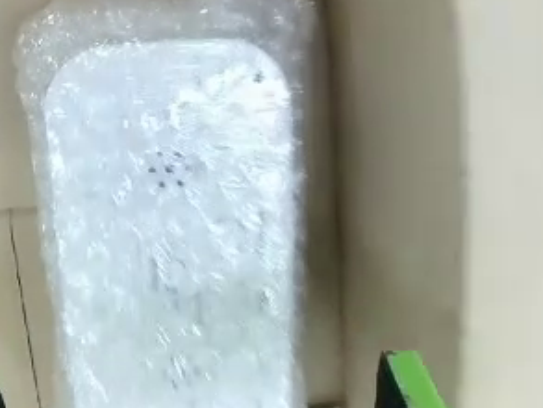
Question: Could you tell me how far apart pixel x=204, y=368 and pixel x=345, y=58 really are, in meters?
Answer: approximately 0.110 m

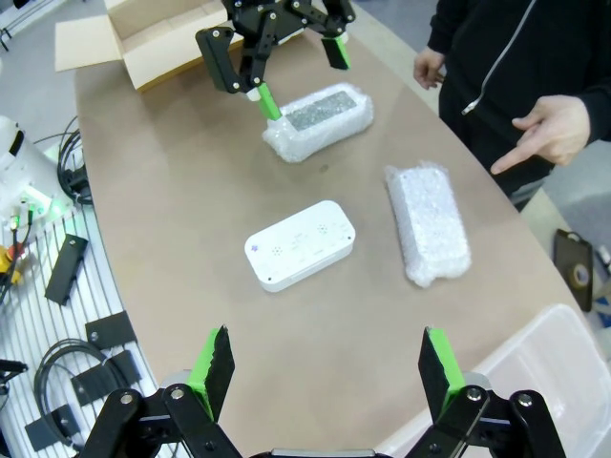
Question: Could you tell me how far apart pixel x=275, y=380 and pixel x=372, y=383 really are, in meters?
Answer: approximately 0.124 m

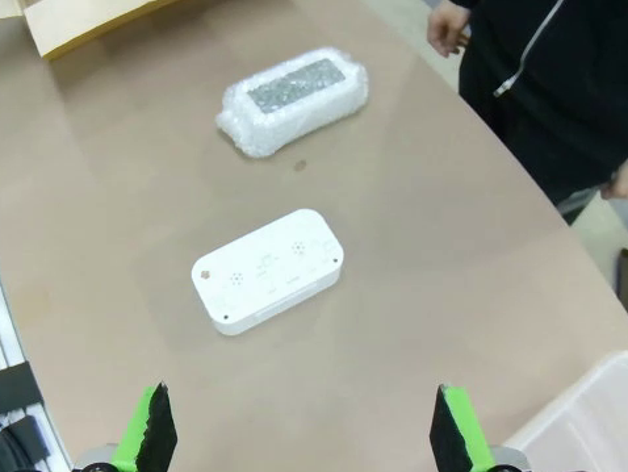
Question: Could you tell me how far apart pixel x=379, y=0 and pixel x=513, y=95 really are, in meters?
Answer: approximately 1.500 m

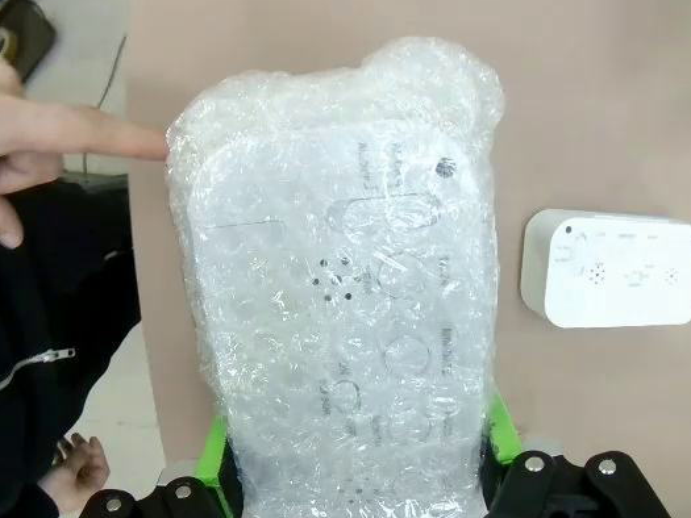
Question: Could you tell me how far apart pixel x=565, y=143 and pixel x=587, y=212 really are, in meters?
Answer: approximately 0.051 m

